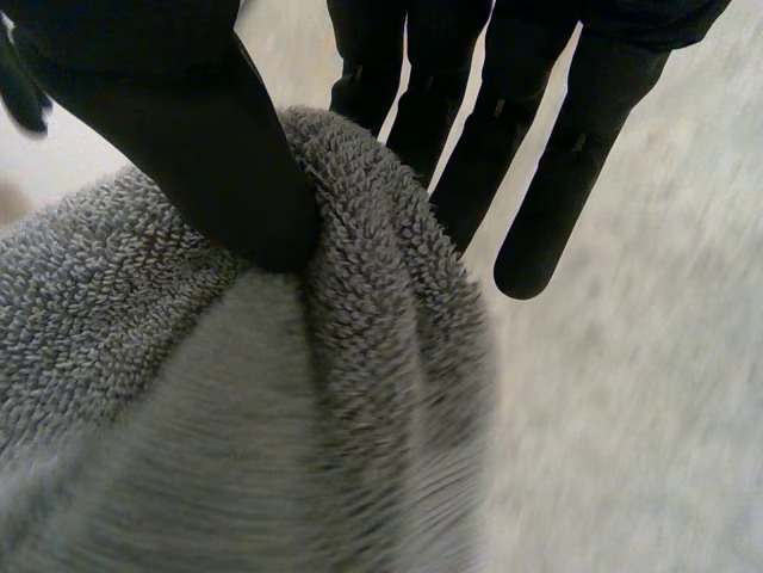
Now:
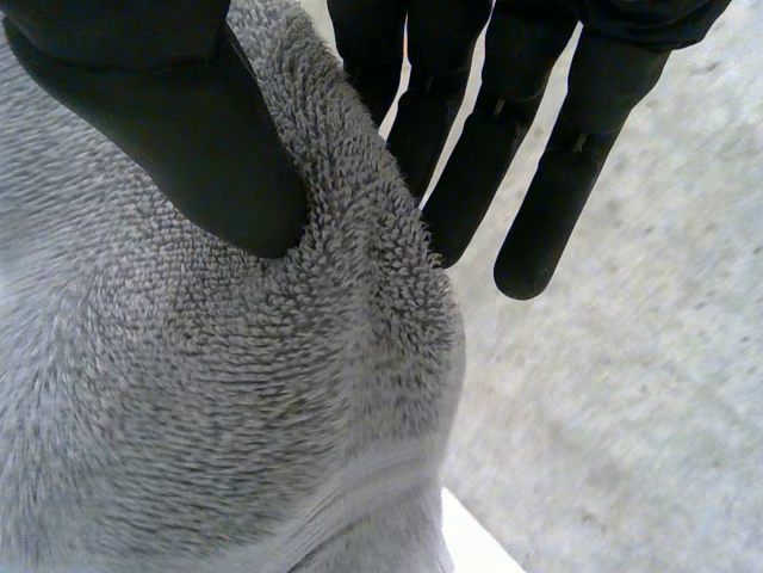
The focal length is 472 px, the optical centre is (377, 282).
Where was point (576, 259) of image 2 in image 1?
[563, 389]
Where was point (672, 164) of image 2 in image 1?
[647, 285]
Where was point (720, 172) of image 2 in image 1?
[697, 292]
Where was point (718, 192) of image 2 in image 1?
[699, 313]
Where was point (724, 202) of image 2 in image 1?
[707, 322]
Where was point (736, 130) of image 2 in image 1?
[704, 250]
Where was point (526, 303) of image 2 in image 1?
[515, 440]
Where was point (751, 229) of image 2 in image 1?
[741, 351]
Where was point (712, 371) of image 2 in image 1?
[734, 514]
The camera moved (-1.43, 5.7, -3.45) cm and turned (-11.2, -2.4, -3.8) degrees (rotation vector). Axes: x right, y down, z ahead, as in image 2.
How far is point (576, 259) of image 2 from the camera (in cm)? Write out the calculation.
Match in image 1: (563, 389)
Lens distortion: small
Corrected for the turn = (563, 389) rotated by (11.2, 2.4, 3.8) degrees = (576, 309)
Disparity in y = 309 − 259 = 50 px
Pixels from centre = 309 − 282 = 27 px
Depth = (focal length × move down − pixels from centre × move ahead) / disparity = (472 × 5.7 − 27 × (-3.45)) / 50 = (2690.4 − (-93.15)) / 50 = 2783.55 / 50 = 55.7 cm
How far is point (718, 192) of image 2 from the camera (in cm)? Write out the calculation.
Match in image 1: (699, 313)
Lens distortion: small
Corrected for the turn = (699, 313) rotated by (11.2, 2.4, 3.8) degrees = (730, 243)
Disparity in y = 243 − 192 = 51 px
Pixels from centre = 243 − 282 = -39 px
Depth = (focal length × move down − pixels from centre × move ahead) / disparity = (472 × 5.7 − (-39) × (-3.45)) / 51 = (2690.4 − 134.55) / 51 = 2555.85 / 51 = 50.1 cm
